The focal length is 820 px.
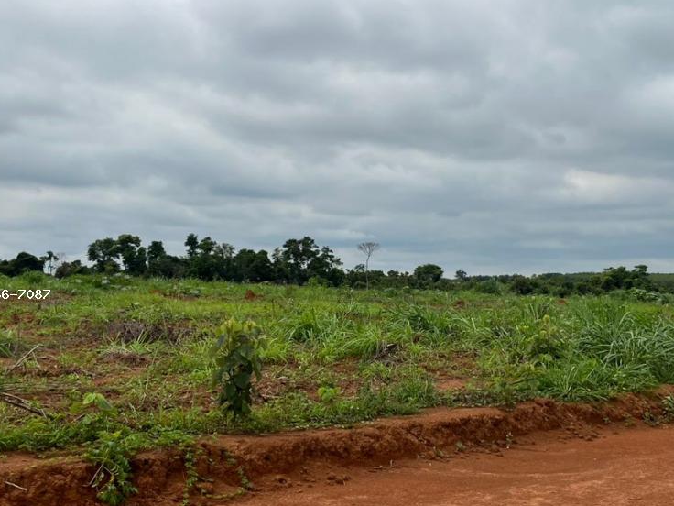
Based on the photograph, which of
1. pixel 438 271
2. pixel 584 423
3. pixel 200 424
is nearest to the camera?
pixel 200 424

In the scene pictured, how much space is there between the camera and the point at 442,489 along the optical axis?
6505 millimetres

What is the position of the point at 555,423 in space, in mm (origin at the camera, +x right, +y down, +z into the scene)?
(2356, 1848, 8701)

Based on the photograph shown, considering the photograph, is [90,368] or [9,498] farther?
[90,368]

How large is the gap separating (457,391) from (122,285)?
1216cm

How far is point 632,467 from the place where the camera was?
23.8 ft

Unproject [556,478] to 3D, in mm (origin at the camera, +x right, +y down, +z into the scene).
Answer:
(1880, 1938, 6893)

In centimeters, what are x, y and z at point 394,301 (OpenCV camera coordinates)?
(126, 107, 1798)

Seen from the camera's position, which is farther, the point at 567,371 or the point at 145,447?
the point at 567,371

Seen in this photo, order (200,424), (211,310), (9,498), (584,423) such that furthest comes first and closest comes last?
(211,310), (584,423), (200,424), (9,498)

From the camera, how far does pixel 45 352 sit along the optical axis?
9.72m

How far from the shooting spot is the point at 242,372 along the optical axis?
6.91m

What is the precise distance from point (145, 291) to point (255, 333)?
11026mm

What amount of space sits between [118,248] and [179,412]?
23904 mm

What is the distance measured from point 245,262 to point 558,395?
22521 millimetres

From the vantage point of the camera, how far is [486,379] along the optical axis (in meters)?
9.46

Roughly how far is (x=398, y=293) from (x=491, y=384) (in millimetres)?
12052

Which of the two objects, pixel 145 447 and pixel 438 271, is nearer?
pixel 145 447

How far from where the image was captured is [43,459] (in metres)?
6.06

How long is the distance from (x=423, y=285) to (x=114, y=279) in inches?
476

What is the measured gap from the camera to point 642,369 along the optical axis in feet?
33.6

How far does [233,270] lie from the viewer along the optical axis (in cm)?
3087

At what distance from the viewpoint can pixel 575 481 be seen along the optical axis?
679 cm
